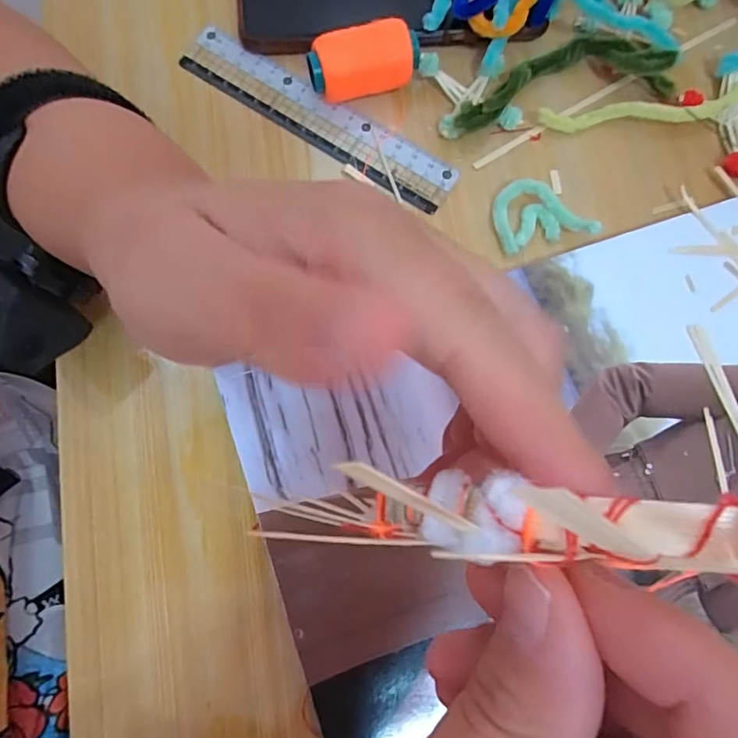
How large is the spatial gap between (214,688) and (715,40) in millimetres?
416

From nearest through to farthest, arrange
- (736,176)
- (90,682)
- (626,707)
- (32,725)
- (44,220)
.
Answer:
(626,707) → (44,220) → (90,682) → (32,725) → (736,176)

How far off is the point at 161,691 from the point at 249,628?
4.4cm

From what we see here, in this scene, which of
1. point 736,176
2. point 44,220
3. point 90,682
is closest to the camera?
point 44,220

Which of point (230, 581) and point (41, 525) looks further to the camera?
point (41, 525)

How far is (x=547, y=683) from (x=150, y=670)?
0.198m

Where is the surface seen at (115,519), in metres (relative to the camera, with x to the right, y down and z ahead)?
(-0.114, 0.068, 0.230)

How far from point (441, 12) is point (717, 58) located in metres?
0.154

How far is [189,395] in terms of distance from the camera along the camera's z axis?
245 millimetres

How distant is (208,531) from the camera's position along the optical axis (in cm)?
22.9

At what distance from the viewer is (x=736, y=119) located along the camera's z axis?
0.896ft

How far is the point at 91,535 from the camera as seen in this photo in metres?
0.229

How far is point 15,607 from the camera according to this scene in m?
0.250

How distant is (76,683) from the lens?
216 mm

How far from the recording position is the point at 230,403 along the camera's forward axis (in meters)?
0.231

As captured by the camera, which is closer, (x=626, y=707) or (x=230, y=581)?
(x=626, y=707)

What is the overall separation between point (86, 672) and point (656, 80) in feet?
1.276

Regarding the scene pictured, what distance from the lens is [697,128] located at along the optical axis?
0.267 metres

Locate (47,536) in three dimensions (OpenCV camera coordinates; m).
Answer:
(-0.169, 0.088, 0.270)

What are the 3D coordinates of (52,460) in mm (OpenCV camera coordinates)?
(-179, 52, 291)

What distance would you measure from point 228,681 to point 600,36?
1.194 ft

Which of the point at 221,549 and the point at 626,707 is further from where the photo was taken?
the point at 221,549

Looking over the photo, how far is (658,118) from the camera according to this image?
264 mm
